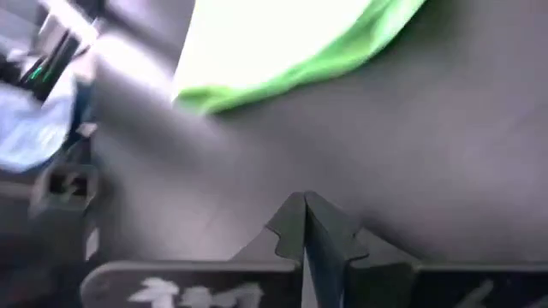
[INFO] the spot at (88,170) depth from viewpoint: 314 millimetres
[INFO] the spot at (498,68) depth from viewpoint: 108 millimetres
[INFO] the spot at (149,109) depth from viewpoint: 285 millimetres
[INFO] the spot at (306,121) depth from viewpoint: 160 millimetres
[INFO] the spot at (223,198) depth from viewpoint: 185 millimetres
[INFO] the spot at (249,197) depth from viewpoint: 171 millimetres
